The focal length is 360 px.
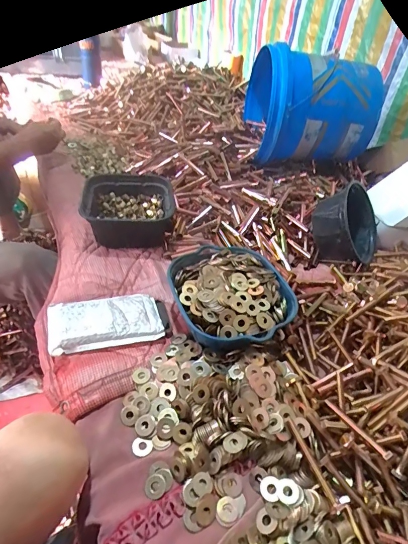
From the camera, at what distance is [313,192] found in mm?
869

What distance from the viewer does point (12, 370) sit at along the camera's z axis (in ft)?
3.20

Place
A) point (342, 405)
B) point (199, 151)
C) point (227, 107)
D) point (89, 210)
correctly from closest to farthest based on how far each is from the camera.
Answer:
point (342, 405)
point (89, 210)
point (199, 151)
point (227, 107)

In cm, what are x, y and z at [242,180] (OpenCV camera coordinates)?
(9.4, -22.5, 88.7)

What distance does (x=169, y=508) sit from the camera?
39.4cm

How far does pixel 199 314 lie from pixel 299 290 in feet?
0.74

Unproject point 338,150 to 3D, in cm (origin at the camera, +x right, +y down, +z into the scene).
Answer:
(32.6, -29.5, 87.3)

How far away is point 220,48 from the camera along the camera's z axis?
1878 millimetres

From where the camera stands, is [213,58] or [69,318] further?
[213,58]

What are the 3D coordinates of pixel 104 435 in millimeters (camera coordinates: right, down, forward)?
(-124, 203, 450)

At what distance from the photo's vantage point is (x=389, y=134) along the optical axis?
3.649 feet

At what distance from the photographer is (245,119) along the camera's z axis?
41.26 inches

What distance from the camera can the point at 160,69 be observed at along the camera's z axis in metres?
1.41

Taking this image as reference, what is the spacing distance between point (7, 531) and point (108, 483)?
0.356 ft

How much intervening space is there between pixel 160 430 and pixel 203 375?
0.283 ft

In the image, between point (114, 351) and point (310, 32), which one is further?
point (310, 32)

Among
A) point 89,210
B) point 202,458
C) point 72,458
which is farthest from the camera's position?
point 89,210

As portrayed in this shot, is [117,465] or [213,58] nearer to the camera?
[117,465]

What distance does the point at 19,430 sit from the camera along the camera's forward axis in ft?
1.20

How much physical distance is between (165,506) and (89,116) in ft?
4.01

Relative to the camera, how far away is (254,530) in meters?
0.39

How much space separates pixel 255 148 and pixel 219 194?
0.22 meters

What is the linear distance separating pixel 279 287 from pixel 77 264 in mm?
360
